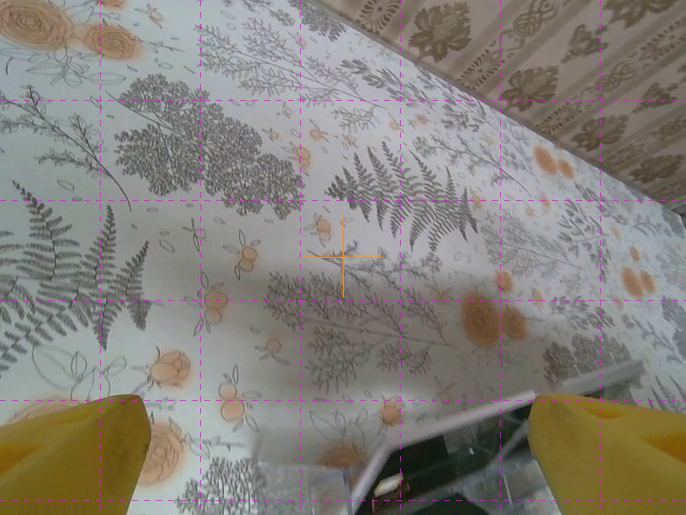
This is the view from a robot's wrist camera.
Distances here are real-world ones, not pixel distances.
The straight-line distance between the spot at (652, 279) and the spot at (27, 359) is 0.640 meters.
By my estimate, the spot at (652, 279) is 0.532 meters from the camera.
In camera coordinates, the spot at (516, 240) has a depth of 0.411 meters.
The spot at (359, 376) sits 0.270 meters from the camera.
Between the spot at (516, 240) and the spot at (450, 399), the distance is 0.187 meters.
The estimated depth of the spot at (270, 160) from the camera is 0.298 meters.
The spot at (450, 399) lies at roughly 0.299 meters from the camera.
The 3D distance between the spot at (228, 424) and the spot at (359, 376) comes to 0.087 meters.
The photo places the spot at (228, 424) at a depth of 0.220 meters.
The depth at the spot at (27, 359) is 0.187 meters.
